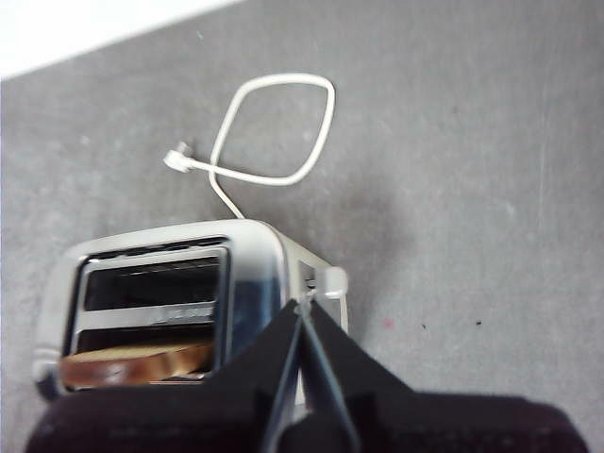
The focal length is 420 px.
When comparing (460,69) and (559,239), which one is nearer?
(559,239)

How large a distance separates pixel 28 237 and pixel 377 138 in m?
0.597

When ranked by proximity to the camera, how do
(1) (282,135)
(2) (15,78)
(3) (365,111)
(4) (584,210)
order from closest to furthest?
(4) (584,210), (3) (365,111), (1) (282,135), (2) (15,78)

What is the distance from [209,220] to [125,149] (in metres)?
0.223

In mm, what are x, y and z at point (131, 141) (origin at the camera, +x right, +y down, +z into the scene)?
(-288, -136, 692)

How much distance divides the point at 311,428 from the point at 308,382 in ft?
0.077

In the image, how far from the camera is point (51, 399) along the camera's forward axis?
35.7 centimetres

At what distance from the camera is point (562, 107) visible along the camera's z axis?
1.509ft

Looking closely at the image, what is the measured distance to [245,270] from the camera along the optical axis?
33.3 cm

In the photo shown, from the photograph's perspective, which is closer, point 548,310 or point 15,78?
point 548,310

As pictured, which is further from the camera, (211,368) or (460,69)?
(460,69)

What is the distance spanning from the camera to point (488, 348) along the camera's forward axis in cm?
42.0

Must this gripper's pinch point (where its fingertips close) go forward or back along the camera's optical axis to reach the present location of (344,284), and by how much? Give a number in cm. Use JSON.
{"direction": "forward", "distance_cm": 22.4}

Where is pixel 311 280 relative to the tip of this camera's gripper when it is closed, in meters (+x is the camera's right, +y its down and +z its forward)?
(0.002, 0.022, 0.227)

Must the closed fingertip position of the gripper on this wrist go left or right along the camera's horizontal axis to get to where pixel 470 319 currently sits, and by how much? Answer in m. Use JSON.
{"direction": "right", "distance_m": 0.164}

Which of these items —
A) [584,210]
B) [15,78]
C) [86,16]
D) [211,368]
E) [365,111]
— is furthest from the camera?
[15,78]

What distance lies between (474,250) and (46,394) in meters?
0.424

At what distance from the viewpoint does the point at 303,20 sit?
634 mm

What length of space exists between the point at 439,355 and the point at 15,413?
60.5cm

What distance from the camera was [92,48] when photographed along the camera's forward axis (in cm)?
80.6

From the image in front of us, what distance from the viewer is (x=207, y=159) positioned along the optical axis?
2.042 ft

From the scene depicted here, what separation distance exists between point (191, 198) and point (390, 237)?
0.295 metres

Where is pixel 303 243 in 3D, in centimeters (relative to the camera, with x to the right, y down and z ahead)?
(-0.8, 2.3, 52.5)

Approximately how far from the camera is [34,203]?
73.3cm

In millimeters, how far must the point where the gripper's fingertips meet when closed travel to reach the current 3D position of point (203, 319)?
220

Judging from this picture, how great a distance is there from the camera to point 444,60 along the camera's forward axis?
0.528m

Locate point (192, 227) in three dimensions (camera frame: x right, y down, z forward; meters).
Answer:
(-0.100, 0.002, 0.363)
